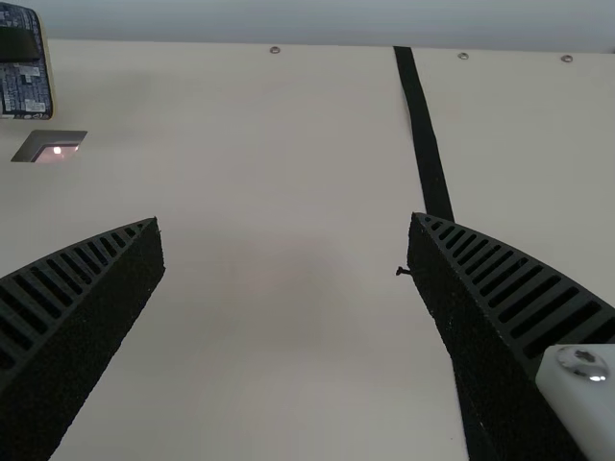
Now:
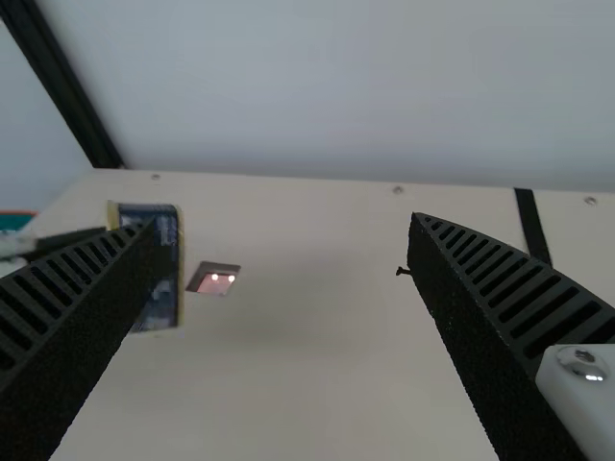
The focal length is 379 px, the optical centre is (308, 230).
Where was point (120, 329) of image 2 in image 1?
on the gripper
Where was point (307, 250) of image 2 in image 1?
[170, 111]
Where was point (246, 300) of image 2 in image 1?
[95, 165]
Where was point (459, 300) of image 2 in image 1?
on the gripper
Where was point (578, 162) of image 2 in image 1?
[453, 22]
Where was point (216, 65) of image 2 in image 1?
out of view
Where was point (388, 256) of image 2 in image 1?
[264, 112]
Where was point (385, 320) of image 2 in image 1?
[260, 170]
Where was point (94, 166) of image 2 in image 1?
out of view
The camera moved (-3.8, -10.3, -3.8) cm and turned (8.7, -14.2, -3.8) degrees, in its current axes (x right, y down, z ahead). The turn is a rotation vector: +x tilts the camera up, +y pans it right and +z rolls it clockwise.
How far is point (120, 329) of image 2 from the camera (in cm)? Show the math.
Match in image 1: it moves with the camera, so can't triangulate
Depth by eye ≈ 9.8 cm
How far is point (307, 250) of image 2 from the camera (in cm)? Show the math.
Match in image 1: (170, 111)
Lens distortion: small
With the camera's turn undone = (170, 111) rotated by (-8.7, 14.2, 3.8) degrees = (278, 171)
Parallax in y = 171 - 250 = -79 px
Pixels from centre = 171 - 230 = -59 px
Depth = (focal length × move down - pixels from centre × move ahead) / parallax = (379 × (-10.3) - (-59) × (-3.8)) / (-79) = (-3903.7 - 224.2) / (-79) = -4127.9 / (-79) = 52.3 cm
